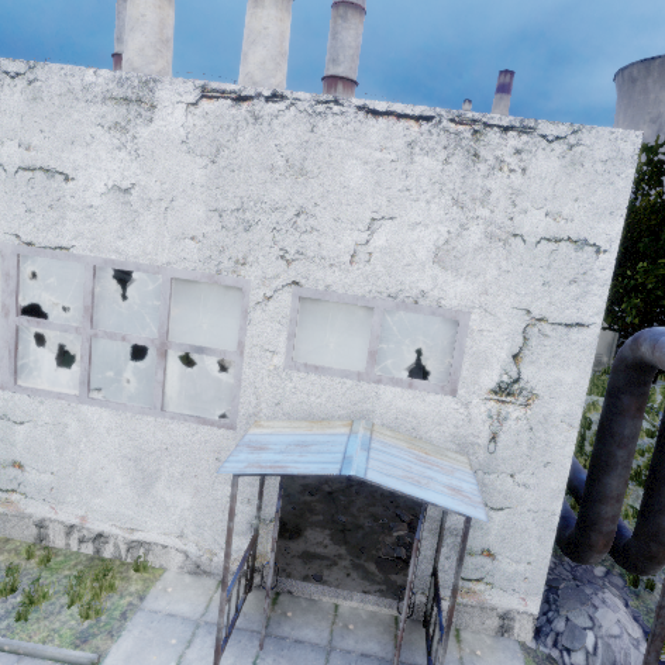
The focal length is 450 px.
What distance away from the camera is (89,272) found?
7363mm

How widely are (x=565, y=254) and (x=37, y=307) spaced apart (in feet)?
70.7

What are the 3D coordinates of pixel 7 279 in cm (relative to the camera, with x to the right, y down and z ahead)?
(-526, -90, 760)

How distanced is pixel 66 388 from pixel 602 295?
13961 mm

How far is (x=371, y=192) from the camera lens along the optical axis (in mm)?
6370

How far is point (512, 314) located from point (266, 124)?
4.54 meters

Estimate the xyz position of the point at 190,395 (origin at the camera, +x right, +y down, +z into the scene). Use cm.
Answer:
(-451, 194, 1507)

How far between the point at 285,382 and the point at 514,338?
356 cm

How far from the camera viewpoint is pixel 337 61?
6594cm

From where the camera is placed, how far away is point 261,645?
22.9 ft

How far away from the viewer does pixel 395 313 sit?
55.2ft

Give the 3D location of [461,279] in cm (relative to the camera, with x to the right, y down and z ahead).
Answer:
(190, -79, 647)

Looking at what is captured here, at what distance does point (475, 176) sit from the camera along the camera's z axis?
20.0 feet

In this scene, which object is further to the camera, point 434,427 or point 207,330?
point 207,330

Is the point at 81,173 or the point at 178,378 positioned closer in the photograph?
the point at 81,173

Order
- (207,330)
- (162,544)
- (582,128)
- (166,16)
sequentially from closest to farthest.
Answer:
1. (582,128)
2. (162,544)
3. (207,330)
4. (166,16)

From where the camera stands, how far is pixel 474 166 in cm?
607

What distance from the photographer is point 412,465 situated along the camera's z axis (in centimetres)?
624

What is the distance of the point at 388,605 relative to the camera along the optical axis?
7.96 meters

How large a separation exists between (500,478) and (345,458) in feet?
8.94

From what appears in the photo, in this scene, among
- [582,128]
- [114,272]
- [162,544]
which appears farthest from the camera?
[114,272]

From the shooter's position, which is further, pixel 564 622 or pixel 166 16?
pixel 166 16

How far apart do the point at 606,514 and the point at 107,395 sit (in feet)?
43.6
